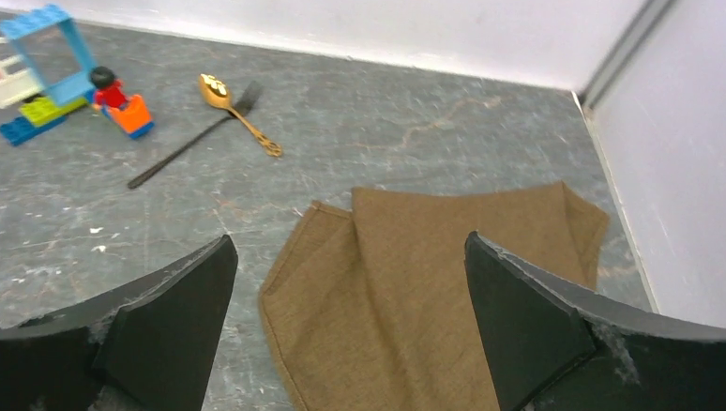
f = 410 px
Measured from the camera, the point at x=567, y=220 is 47.6 centimetres away.
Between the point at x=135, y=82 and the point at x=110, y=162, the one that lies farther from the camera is the point at x=135, y=82.
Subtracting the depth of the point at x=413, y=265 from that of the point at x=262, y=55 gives 19.6 centimetres.
